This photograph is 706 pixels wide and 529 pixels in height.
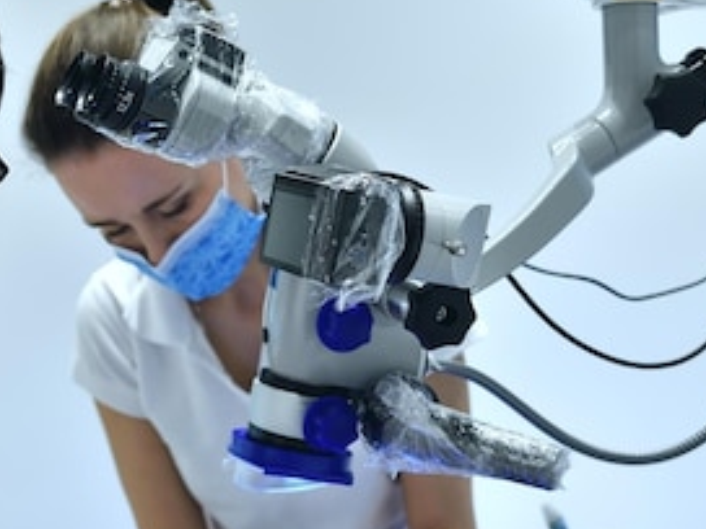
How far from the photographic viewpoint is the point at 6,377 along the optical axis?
2.38 meters

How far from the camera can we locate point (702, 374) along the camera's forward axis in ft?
8.70

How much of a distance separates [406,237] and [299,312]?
95 millimetres

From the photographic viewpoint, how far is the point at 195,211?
1.69 meters

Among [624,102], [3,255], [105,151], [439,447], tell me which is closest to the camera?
[439,447]

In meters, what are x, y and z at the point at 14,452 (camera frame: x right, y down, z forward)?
(-0.53, 0.30, 2.39)

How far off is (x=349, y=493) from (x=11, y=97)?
0.99 metres

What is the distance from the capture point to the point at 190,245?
1686mm

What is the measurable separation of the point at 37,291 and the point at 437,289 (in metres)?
1.52

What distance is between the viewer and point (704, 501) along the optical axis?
266cm

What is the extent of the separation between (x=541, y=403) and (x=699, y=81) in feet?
5.06

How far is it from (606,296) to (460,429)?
170 centimetres

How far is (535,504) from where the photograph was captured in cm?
257

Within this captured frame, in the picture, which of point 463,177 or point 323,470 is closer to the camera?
point 323,470

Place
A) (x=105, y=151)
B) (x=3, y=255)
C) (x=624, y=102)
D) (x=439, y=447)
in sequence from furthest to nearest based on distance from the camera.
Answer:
(x=3, y=255) > (x=105, y=151) > (x=624, y=102) > (x=439, y=447)

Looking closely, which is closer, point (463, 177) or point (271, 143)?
point (271, 143)

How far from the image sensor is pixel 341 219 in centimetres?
92

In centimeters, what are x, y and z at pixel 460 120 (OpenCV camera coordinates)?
(18, -24, 253)

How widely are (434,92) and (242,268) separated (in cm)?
86

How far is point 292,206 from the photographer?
3.12 feet

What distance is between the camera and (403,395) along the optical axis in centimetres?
97

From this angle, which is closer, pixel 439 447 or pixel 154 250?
pixel 439 447

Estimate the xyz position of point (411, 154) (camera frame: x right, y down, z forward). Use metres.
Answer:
(0.10, -0.18, 2.52)
